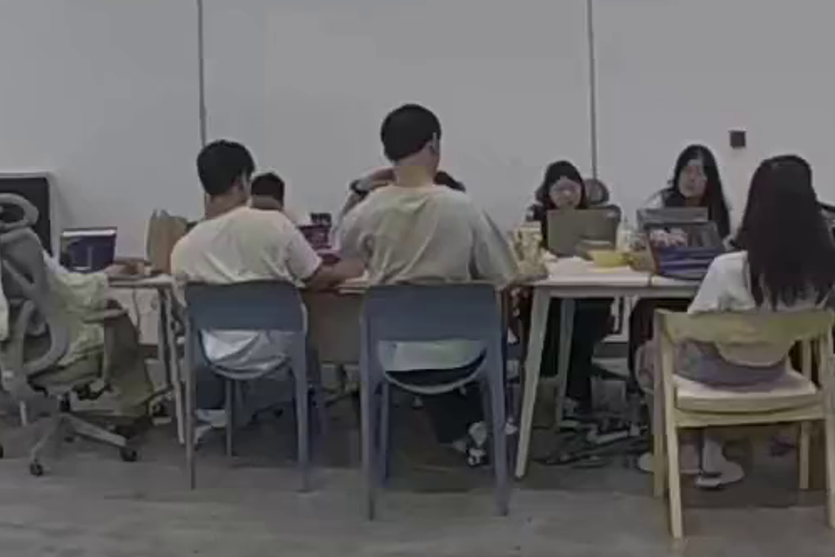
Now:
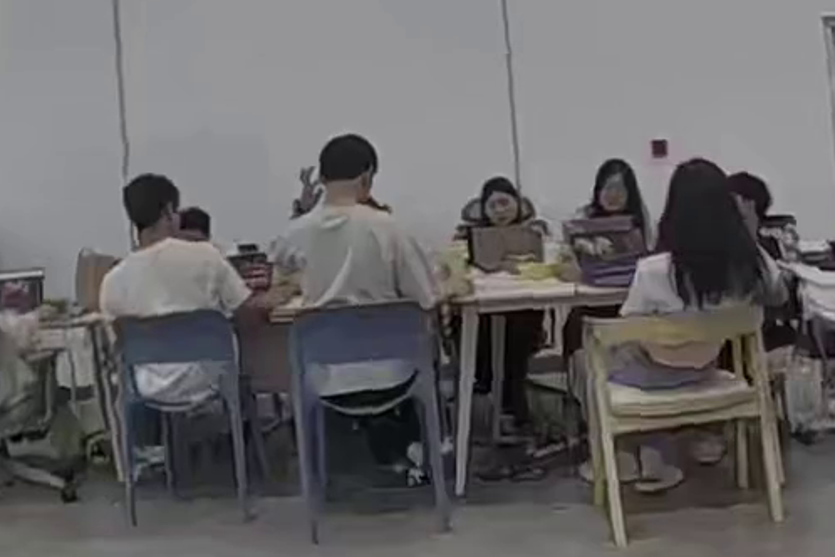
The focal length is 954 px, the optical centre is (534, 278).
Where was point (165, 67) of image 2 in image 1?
[246, 33]
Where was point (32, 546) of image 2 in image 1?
[90, 504]
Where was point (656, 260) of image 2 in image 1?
[732, 257]
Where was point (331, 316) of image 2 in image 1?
[402, 293]
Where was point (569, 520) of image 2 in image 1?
[627, 511]
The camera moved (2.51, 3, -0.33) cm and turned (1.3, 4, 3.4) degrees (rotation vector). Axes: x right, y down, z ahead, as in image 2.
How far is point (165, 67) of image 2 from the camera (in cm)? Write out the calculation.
Same point in image 1: (246, 33)
Lens distortion: too large to triangulate
Depth ≈ 593.6 cm
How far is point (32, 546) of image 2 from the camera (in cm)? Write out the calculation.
Same point in image 1: (90, 504)
Lens distortion: too large to triangulate
Depth ≈ 311.2 cm
